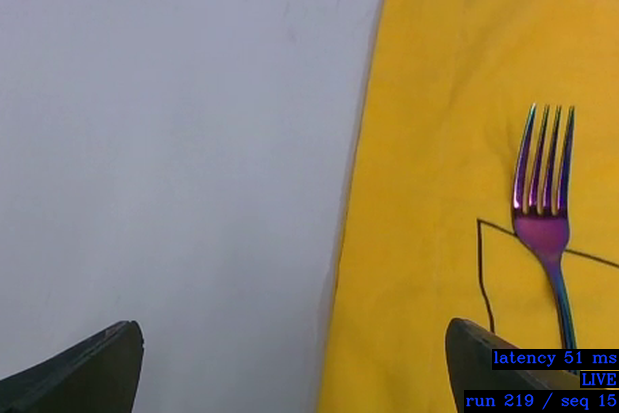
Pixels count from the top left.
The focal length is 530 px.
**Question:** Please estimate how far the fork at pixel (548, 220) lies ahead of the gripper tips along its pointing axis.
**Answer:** 0.093 metres

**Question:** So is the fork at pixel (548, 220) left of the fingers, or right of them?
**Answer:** right

